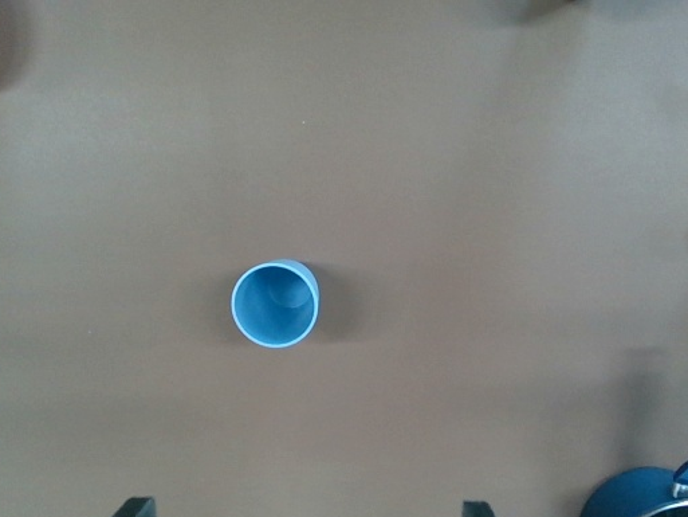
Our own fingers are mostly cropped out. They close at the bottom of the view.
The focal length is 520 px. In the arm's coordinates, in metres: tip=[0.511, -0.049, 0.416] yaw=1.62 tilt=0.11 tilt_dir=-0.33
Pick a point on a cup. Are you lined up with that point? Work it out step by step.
Cup: pixel (274, 296)
Where the gripper would land: (349, 296)
Offset right in the picture ≈ -0.083 m
Offset up in the picture ≈ 0.002 m
Picture right, in the arm's axes = (cos(yaw), sin(yaw)) = (cos(1.62), sin(1.62)) = (-0.049, 0.999)
Picture up, in the arm's axes = (-sin(yaw), cos(yaw)) = (-0.999, -0.049)
Move = offset right × picture right + offset up × picture up = -0.083 × (-0.049, 0.999) + 0.002 × (-0.999, -0.049) = (0.002, -0.083) m
Target = tip + move = (0.511, -0.049) + (0.002, -0.083) = (0.513, -0.132) m
Length of the move = √(0.002² + (-0.083)²) = 0.083 m
Lined up (within 0.02 m)? 0.083 ≥ 0.02, so no
